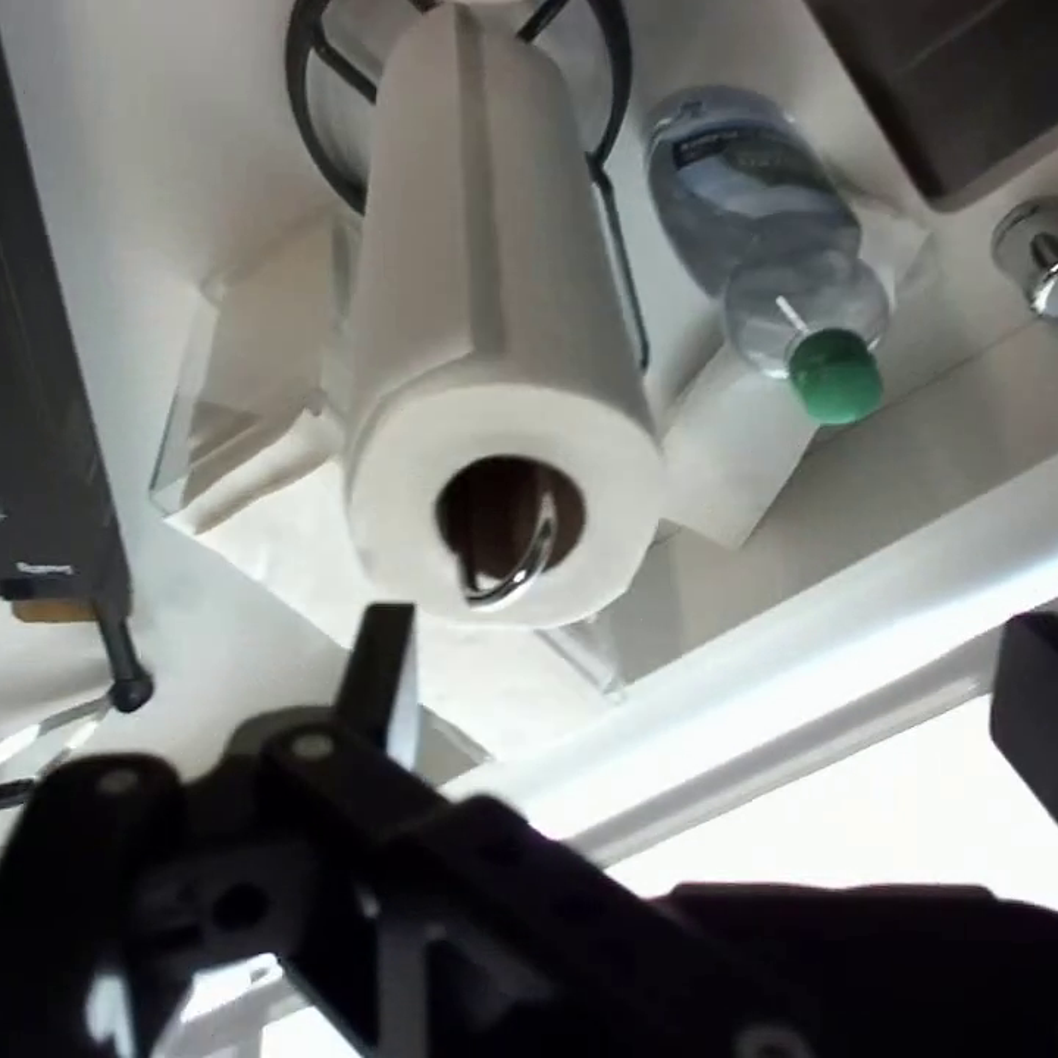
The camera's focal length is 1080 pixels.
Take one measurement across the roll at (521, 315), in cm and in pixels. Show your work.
Physical span: about 7.8 cm
Endpoints: (353, 315), (623, 315)
Apparent span = 623 - 353 = 270 px
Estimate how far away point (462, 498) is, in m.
0.294
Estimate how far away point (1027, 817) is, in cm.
73.2
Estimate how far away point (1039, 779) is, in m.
0.148
